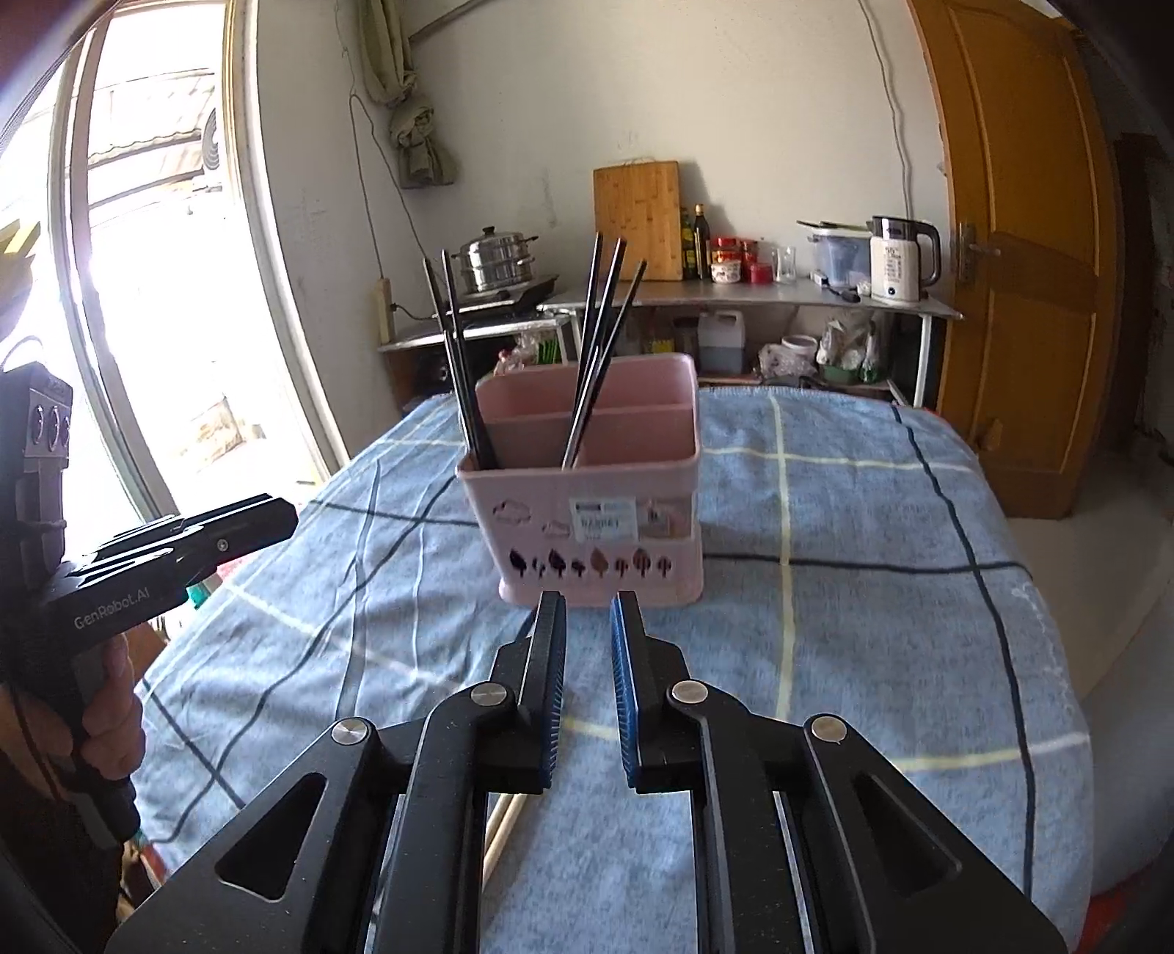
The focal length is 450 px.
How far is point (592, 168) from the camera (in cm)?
130.3
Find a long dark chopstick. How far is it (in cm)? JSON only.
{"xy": [572, 448], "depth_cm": 24.2}
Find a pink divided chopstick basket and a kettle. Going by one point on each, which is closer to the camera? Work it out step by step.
Pink divided chopstick basket: pixel (609, 525), depth ≈ 26.5 cm
Kettle: pixel (894, 249), depth ≈ 79.9 cm
Depths: 26.5 < 79.9
Closer: pink divided chopstick basket
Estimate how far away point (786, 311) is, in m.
1.38
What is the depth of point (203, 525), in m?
0.13
